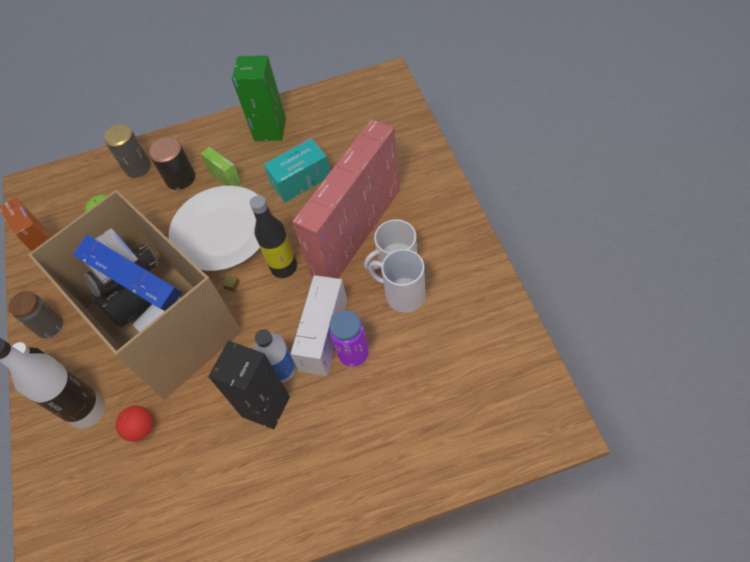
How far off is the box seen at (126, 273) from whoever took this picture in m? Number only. 1.17
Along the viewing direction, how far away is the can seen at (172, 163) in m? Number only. 1.45
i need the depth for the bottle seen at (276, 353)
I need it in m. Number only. 1.17
